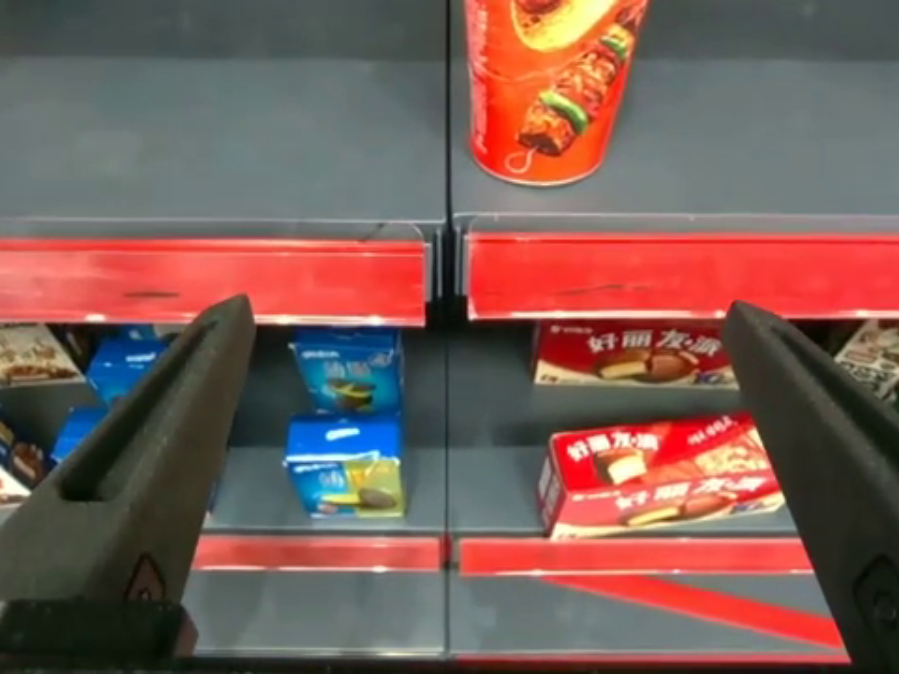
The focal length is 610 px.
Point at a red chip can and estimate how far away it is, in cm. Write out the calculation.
Location: (555, 85)
Edge pixels: (472, 93), (622, 93)
Size in pixels = 622 - 472 = 150 px
Actual size ≈ 6.7 cm
Depth = focal length * actual size / size in pixels = 610 * 6.7 / 150 = 27.2 cm
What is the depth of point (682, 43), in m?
0.372
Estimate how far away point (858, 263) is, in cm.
29.3
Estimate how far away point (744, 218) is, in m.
0.289
